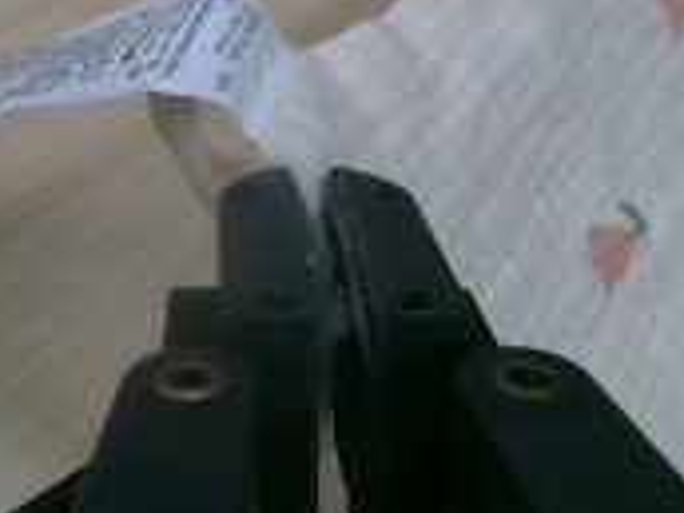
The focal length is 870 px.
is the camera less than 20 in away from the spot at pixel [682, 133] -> yes
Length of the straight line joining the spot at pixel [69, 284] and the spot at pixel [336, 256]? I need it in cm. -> approx 9.1 cm
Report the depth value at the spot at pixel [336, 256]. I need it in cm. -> The spot at pixel [336, 256] sits about 10.0 cm away.
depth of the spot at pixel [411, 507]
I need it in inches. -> About 3.2 in from the camera.
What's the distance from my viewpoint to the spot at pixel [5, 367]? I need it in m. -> I'd estimate 0.158 m.
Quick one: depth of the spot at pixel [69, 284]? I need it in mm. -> About 172 mm.
